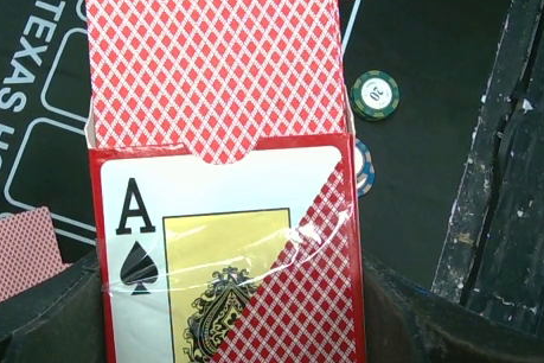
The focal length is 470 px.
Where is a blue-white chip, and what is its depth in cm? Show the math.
Location: (363, 159)
Endpoints: (364, 145), (364, 193)
Size in the image = 193 - 145 = 48 px
Actual size ~ 4.0 cm
Distance = focal length * actual size / size in the image = 470 * 4.0 / 48 = 39.2 cm
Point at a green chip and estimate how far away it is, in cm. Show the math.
Location: (373, 96)
Endpoints: (374, 70), (374, 120)
Size in the image = 120 - 70 = 50 px
Actual size ~ 4.2 cm
Distance = focal length * actual size / size in the image = 470 * 4.2 / 50 = 39.5 cm
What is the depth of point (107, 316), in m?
0.109
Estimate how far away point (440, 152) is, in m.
0.397
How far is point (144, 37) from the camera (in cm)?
11.7
